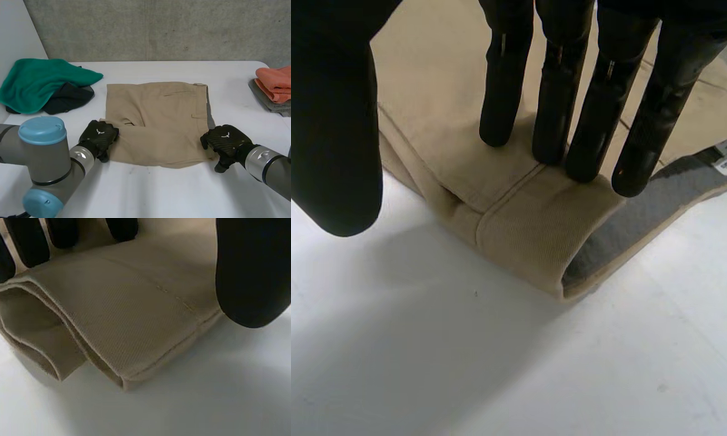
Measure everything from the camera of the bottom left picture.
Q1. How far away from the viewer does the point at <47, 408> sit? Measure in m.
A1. 0.143 m

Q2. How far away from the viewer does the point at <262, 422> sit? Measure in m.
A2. 0.121 m

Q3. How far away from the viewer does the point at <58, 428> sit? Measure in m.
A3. 0.135 m

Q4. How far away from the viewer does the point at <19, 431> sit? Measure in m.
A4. 0.139 m

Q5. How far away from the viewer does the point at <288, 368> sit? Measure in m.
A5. 0.130 m

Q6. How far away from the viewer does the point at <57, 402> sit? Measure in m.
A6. 0.144 m

